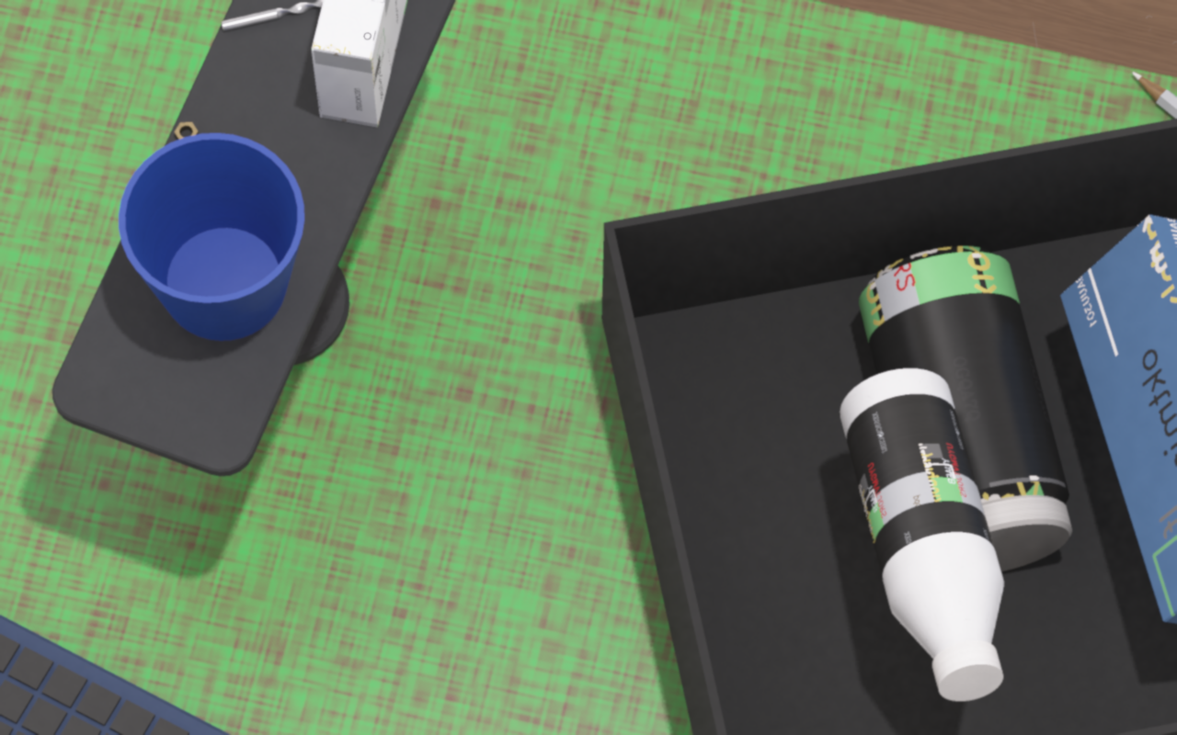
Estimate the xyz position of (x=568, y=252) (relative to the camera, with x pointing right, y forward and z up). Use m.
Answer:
(-0.010, 2.058, 0.059)

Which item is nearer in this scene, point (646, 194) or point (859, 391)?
point (859, 391)

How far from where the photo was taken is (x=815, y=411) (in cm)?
202.3

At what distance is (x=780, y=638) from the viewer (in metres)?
1.98

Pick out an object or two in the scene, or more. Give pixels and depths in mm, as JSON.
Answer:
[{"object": "cup", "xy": [214, 231], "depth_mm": 1888}]

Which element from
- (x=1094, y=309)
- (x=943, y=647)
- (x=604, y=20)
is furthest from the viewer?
(x=604, y=20)

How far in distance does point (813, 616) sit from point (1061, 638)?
0.12m

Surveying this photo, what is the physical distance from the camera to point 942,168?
194.5 cm

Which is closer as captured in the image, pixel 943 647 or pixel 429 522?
pixel 943 647

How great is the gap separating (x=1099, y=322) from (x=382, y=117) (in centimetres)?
36.0

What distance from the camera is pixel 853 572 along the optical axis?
1.99 metres

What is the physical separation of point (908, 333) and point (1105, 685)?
0.650 ft

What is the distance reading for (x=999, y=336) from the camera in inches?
77.19

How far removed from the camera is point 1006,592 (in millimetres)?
1988

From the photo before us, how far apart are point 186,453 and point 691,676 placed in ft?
0.87

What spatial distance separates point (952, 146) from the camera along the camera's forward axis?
2082 mm

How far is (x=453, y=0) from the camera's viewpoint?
1.94 metres

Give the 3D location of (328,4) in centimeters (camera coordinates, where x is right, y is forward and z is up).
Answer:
(-12.0, 185.6, 16.7)
